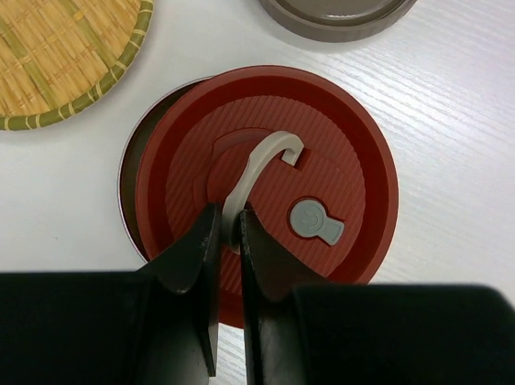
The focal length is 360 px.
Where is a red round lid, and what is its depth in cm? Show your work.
Location: (200, 146)
Edges: (144, 153), (397, 185)
Apparent size = sqrt((397 - 144)^2 + (185 - 153)^2) = 255 px
Real size: about 11.0 cm
Distance from the camera = focal length * real size / apparent size = 360 * 11.0 / 255 = 15.5 cm
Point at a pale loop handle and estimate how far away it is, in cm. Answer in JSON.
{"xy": [279, 142], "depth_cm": 14.3}
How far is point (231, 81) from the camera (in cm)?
15.2
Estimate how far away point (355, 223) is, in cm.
15.9
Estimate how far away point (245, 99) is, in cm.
16.2
